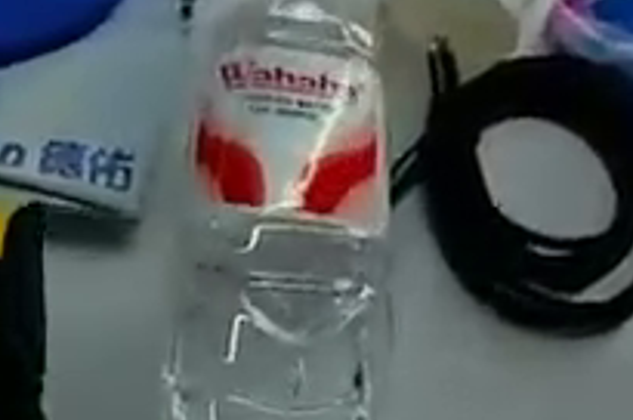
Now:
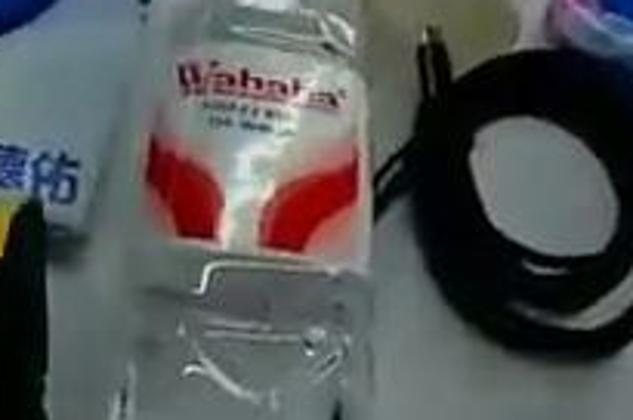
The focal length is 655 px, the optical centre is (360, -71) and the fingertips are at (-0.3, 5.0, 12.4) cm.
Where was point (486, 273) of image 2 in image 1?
[494, 254]
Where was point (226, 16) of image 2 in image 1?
[261, 25]
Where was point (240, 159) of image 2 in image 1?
[277, 140]
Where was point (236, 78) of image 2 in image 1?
[272, 75]
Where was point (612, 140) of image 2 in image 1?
[609, 137]
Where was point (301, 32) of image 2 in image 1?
[326, 37]
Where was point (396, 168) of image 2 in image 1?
[411, 160]
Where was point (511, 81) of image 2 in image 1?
[512, 86]
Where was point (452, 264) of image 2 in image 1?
[462, 247]
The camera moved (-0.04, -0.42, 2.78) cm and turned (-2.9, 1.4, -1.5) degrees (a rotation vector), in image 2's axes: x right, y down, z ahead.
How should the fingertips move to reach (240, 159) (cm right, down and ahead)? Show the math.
In image 1: (277, 140)
Lens distortion: large, but it mostly cancels out here
Corrected for the turn = (277, 140) rotated by (2.9, -1.4, 1.5) degrees = (257, 102)
Parallax in y = 102 - 159 = -57 px
Pixels from centre = 102 - (-71) = 173 px
Depth = (focal length * move down - pixels from centre * move ahead) / parallax = (655 * (-0.42) - 173 * 2.78) / (-57) = (-275.1 - 480.94) / (-57) = -756.04 / (-57) = 13.3 cm
Right of the camera ~ -2.6 cm
Down from the camera ~ 5.0 cm
Offset = (right, down, depth) - fingertips = (-2.6, 5.0, 13.3) - (-0.3, 5.0, 12.4) = (-2.3, 0.0, 0.9) cm
Between the fingers? maybe
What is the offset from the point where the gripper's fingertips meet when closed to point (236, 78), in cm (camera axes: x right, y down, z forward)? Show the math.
In image 1: (272, 75)
Lens distortion: small
Corrected for the turn = (272, 75) rotated by (2.9, -1.4, 1.5) degrees = (253, 38)
Parallax in y = 38 - 78 = -40 px
Pixels from centre = 38 - (-71) = 109 px
Depth = (focal length * move down - pixels from centre * move ahead) / parallax = (655 * (-0.42) - 109 * 2.78) / (-40) = (-275.1 - 303.02) / (-40) = -578.12 / (-40) = 14.5 cm
Right of the camera = (x - centre x) * depth / focal length = (236 - 360) * 14.5 / 655 = -2.7 cm
Down from the camera = (y - centre y) * depth / focal length = (78 - (-71)) * 14.5 / 655 = 3.3 cm
Offset = (right, down, depth) - fingertips = (-2.7, 3.3, 14.5) - (-0.3, 5.0, 12.4) = (-2.4, -1.7, 2.1) cm
Between the fingers? no
